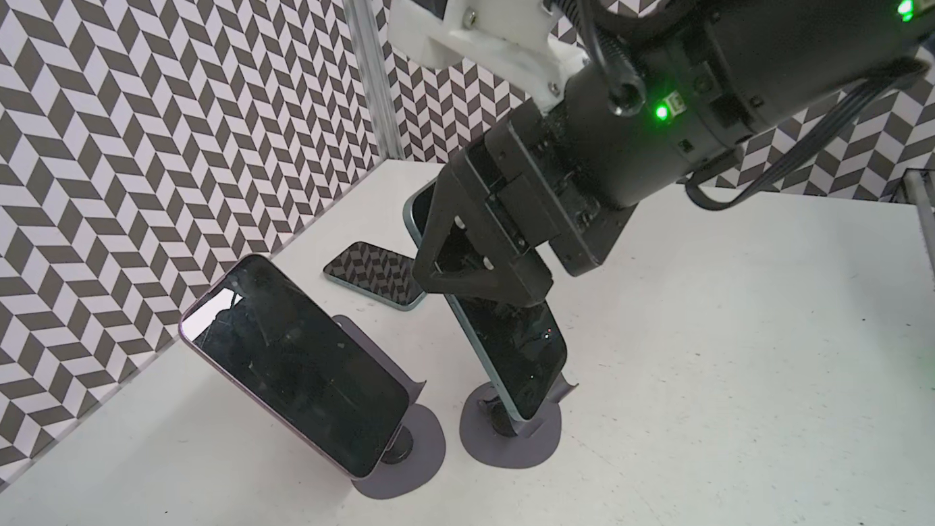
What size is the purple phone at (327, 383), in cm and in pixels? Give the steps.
Physical size ≈ 15.2 cm
Endpoints: (211, 287), (393, 438)
Size in pixels = sqrt((393 - 211)^2 + (438 - 287)^2) = 236 px
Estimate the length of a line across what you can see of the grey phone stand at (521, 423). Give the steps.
Physical size ≈ 8.3 cm
Endpoints: (460, 431), (561, 418)
Size in pixels = sqrt((561 - 460)^2 + (431 - 418)^2) = 102 px
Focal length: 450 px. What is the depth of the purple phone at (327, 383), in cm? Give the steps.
Distance = focal length * physical size / size in pixels = 450 * 15.2 / 236 = 29.0 cm
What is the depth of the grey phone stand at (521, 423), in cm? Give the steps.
Distance = focal length * physical size / size in pixels = 450 * 8.3 / 102 = 36.6 cm
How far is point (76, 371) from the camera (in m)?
0.48
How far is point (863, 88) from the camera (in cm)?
13.5
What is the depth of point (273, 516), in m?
0.36
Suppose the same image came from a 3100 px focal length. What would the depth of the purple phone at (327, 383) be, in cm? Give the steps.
Distance = focal length * physical size / size in pixels = 3100 * 15.2 / 236 = 199.7 cm
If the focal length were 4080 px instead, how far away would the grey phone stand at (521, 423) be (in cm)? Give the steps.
Distance = focal length * physical size / size in pixels = 4080 * 8.3 / 102 = 332.0 cm
